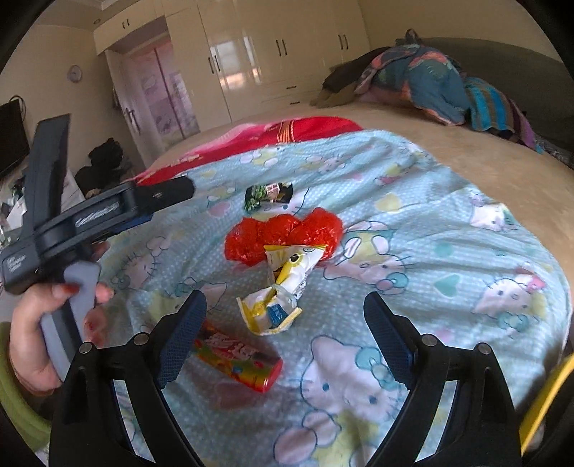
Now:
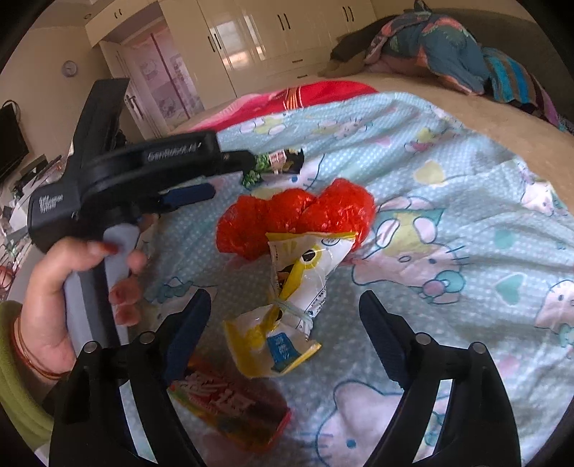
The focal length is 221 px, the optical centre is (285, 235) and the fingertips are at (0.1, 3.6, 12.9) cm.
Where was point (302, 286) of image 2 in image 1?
[290, 277]
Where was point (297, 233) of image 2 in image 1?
[287, 245]
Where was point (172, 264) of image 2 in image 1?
[188, 267]
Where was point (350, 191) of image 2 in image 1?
[324, 217]
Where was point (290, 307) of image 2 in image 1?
[282, 289]
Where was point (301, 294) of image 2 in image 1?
[289, 282]
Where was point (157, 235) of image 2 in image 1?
[177, 243]
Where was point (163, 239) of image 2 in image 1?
[182, 247]
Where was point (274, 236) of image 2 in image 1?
[270, 247]
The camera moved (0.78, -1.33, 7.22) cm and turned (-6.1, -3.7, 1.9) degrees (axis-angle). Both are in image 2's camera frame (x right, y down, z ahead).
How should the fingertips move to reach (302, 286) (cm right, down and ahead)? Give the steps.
Same point in image 1: (290, 277)
Lens distortion: small
Corrected for the turn = (290, 277) rotated by (6.1, 3.7, -1.9) degrees = (305, 253)
Shift in y = 253 - 286 = -33 px
Pixels from centre = 253 - 235 = 18 px
Depth = (focal length * move down - pixels from centre * move ahead) / shift = (221 * (-1.33) - 18 * 7.22) / (-33) = (-293.93 - 129.96) / (-33) = -423.89 / (-33) = 12.8 cm
Right of the camera = (x - centre x) * depth / focal length = (302 - 285) * 12.8 / 221 = 1.0 cm
Down from the camera = (y - centre y) * depth / focal length = (286 - 235) * 12.8 / 221 = 3.0 cm
Offset = (right, down, depth) - fingertips = (1.0, 3.0, 12.8) - (0.1, 3.6, 12.9) = (0.9, -0.6, -0.1) cm
Between the fingers? yes
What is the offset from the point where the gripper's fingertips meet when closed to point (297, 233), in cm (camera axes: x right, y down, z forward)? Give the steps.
Same point in image 1: (287, 245)
Lens distortion: small
Corrected for the turn = (287, 245) rotated by (6.1, 3.7, -1.9) degrees = (301, 221)
Shift in y = 221 - 233 = -12 px
Pixels from centre = 221 - 235 = -14 px
Depth = (focal length * move down - pixels from centre * move ahead) / shift = (221 * (-1.33) - (-14) * 7.22) / (-12) = (-293.93 - (-101.08)) / (-12) = -192.85 / (-12) = 16.1 cm
Right of the camera = (x - centre x) * depth / focal length = (297 - 285) * 16.1 / 221 = 0.9 cm
Down from the camera = (y - centre y) * depth / focal length = (233 - 235) * 16.1 / 221 = -0.1 cm
Offset = (right, down, depth) - fingertips = (0.9, -0.1, 16.1) - (0.1, 3.6, 12.9) = (0.8, -3.7, 3.2) cm
Between the fingers? no
